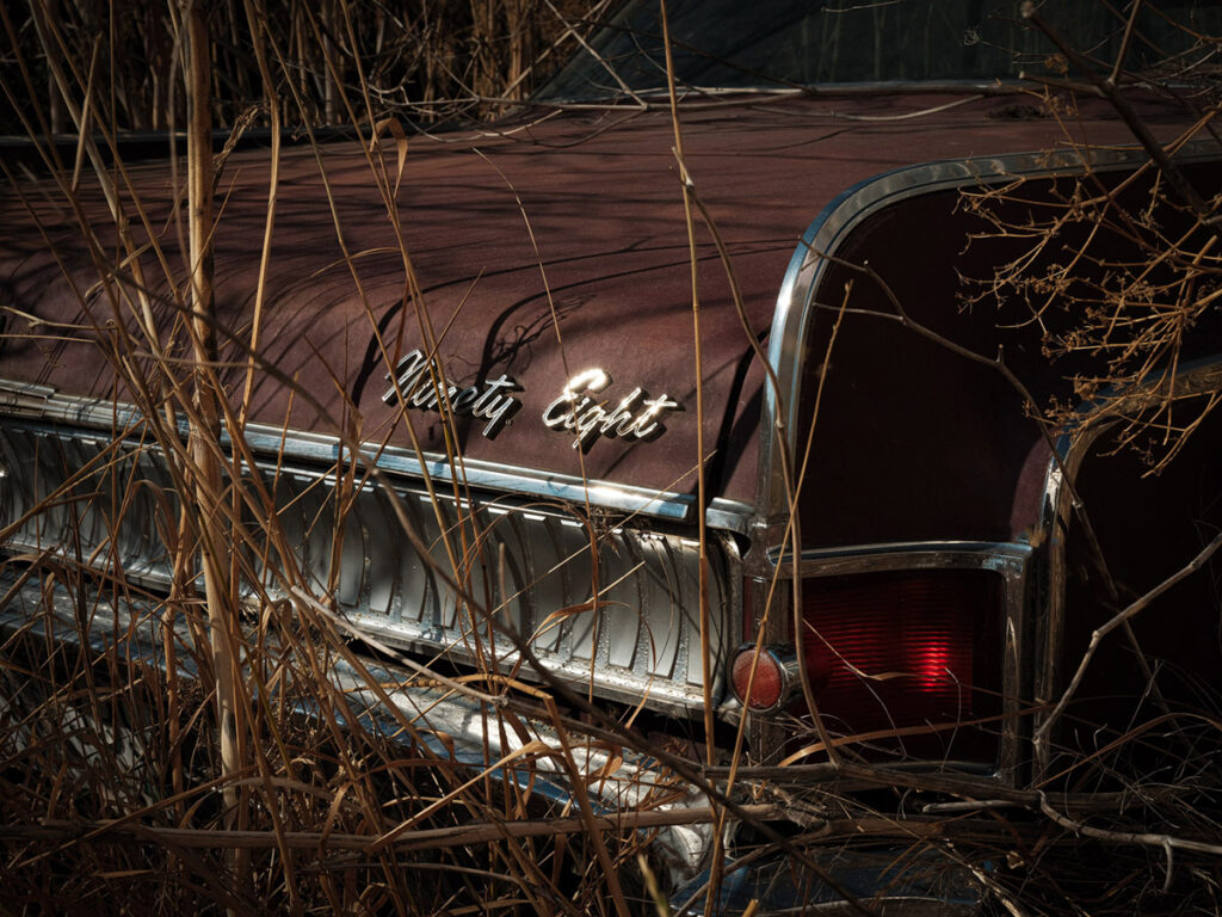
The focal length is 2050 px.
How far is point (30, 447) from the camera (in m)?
2.382
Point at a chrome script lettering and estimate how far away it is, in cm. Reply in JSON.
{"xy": [604, 416], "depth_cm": 187.5}
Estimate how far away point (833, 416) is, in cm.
178.2
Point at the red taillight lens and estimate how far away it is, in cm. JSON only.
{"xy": [905, 653], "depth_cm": 182.8}
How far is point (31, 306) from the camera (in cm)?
234.7
